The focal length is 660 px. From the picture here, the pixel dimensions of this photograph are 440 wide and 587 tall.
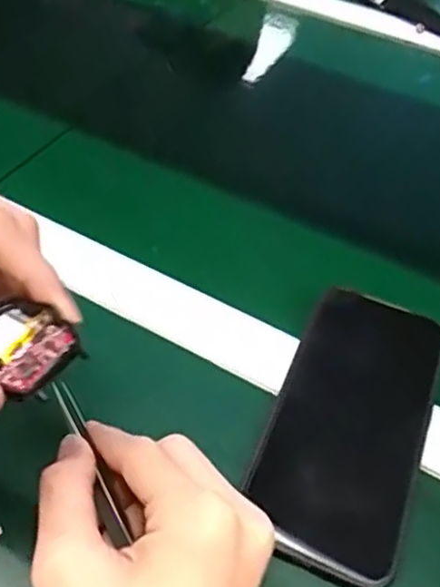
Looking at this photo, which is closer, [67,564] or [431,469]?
[67,564]

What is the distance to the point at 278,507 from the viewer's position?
32.5cm

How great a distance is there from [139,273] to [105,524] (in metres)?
0.174

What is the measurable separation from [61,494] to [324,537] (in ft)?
0.412

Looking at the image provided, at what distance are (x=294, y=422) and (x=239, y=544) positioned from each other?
0.363 feet

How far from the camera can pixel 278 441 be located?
0.347 m

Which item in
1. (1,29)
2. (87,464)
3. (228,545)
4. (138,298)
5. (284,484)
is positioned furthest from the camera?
(1,29)

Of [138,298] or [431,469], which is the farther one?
[138,298]

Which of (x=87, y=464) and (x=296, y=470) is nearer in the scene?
(x=87, y=464)

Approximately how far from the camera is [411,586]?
0.319 meters

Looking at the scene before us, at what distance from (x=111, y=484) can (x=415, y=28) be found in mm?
568

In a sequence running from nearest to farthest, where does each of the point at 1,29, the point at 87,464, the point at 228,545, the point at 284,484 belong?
1. the point at 228,545
2. the point at 87,464
3. the point at 284,484
4. the point at 1,29

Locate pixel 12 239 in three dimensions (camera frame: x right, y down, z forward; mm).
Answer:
(-81, -21, 256)

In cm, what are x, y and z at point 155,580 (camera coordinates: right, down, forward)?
(-2.2, 9.8, 23.9)

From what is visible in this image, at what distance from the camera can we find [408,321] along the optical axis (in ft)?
1.315

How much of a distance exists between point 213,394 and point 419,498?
0.390 ft

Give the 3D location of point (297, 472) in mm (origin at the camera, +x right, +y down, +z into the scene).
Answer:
(38, 87, 336)

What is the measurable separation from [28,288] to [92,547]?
0.100 m

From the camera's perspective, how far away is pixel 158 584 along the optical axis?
0.783ft

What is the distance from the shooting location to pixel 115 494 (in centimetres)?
30.3

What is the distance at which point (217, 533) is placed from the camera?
24.6 centimetres

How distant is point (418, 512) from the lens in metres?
0.340

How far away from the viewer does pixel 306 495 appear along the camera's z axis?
0.329m
